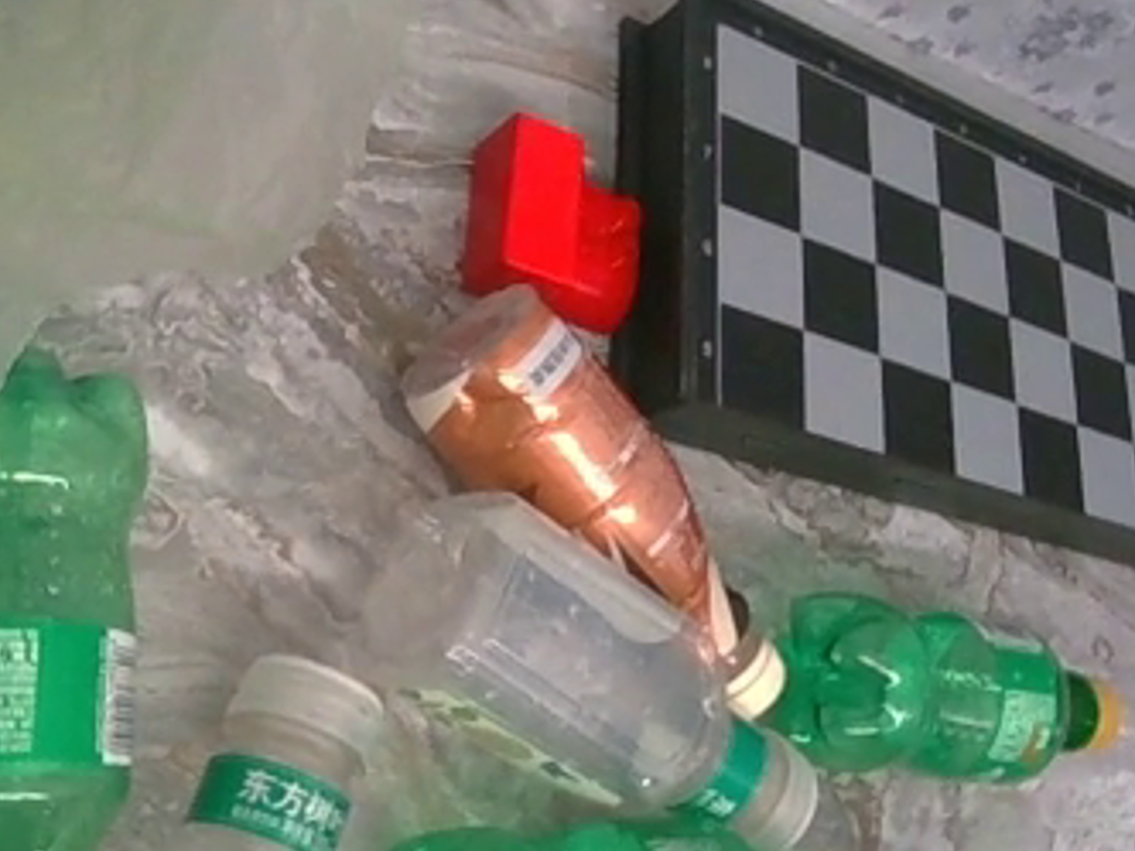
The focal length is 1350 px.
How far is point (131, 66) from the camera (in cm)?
11.8
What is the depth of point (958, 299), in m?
0.556
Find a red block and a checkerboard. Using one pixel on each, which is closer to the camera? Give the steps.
Red block: at (548, 230), depth: about 46.1 cm
Checkerboard: at (907, 305), depth: about 53.8 cm
Depths: 46.1 < 53.8
Closer to the camera: red block
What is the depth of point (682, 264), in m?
0.476
